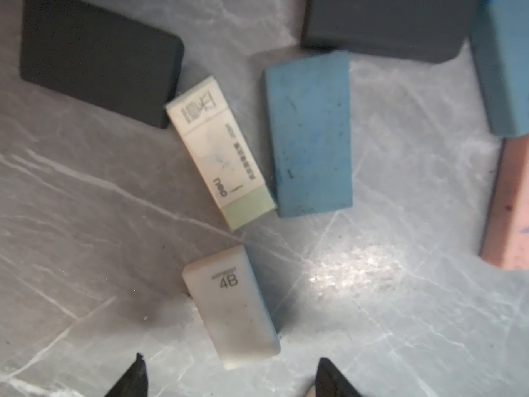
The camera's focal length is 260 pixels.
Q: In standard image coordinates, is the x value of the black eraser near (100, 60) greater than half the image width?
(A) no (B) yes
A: (A)
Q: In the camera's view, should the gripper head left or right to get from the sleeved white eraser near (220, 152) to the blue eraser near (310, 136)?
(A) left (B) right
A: (B)
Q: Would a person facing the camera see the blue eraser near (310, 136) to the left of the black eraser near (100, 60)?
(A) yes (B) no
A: (A)
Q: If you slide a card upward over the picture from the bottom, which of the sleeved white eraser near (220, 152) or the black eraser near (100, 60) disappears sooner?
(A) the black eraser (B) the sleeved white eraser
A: (B)
